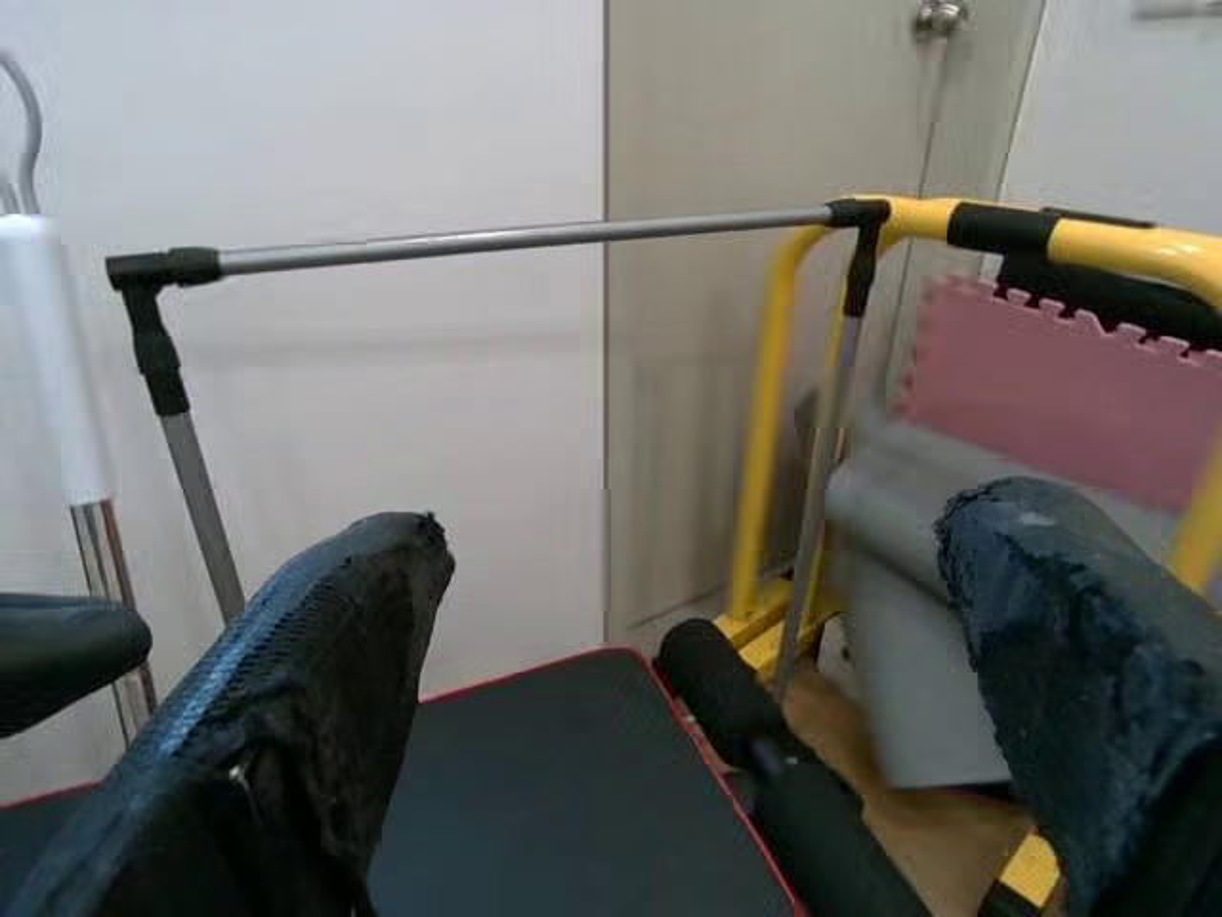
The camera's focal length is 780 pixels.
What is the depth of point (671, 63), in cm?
81.4
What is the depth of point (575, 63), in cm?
75.2
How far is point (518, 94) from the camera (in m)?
0.73
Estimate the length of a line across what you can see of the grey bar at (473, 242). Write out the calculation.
Physical span ≈ 52.1 cm
Opposite edges: (220, 263), (829, 214)
Span in the image = √((829 − 220)² + (263 − 214)²) = 611 px
